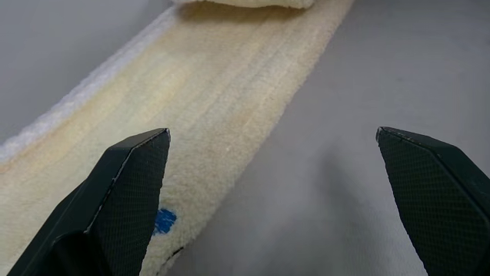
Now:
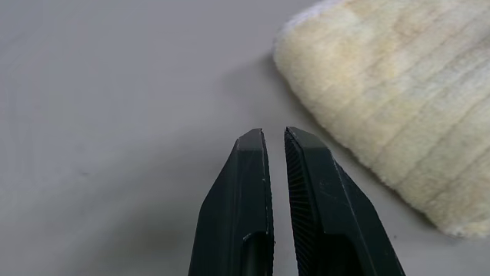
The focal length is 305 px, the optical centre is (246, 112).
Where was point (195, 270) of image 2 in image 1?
on the gripper
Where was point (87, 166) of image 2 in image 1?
out of view
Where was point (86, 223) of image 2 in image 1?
out of view
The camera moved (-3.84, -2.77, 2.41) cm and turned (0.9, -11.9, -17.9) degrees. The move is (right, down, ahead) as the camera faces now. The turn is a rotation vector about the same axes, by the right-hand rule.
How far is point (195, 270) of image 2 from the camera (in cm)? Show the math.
Match in image 1: it moves with the camera, so can't triangulate
Estimated depth ~ 5.5 cm
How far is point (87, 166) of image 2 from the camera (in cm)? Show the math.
Match in image 1: out of view, so can't triangulate
Estimated depth ~ 15.1 cm
